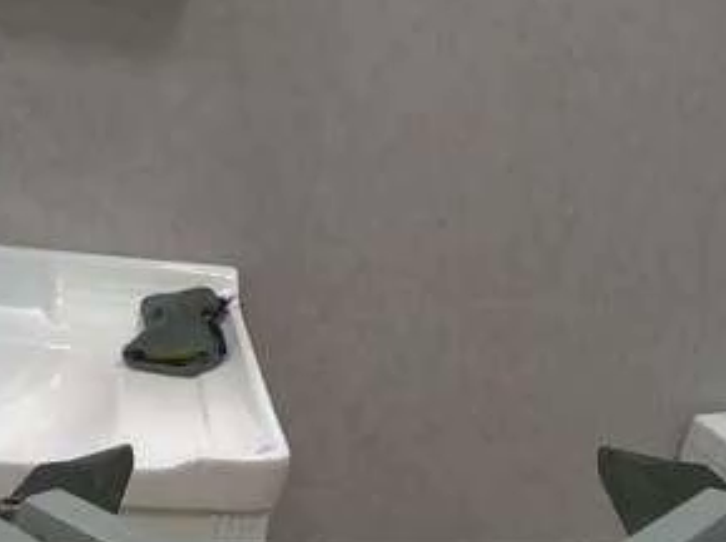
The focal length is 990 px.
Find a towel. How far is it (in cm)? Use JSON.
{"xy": [177, 329], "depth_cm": 98.5}
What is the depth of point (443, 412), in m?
1.220
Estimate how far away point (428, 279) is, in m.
1.170
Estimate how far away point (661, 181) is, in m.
1.190
